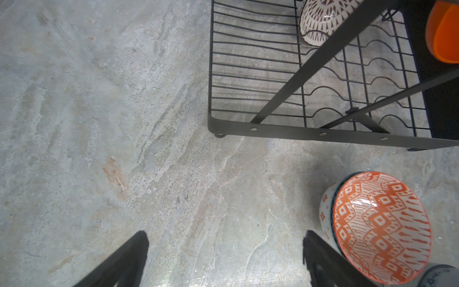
The left/right displacement of the orange-and-white geometric bowl at (380, 226) relative to the tool tip is 217 mm right.
The along-axis distance from the fingertips to the orange-and-white geometric bowl at (380, 226) works out to 91 mm.
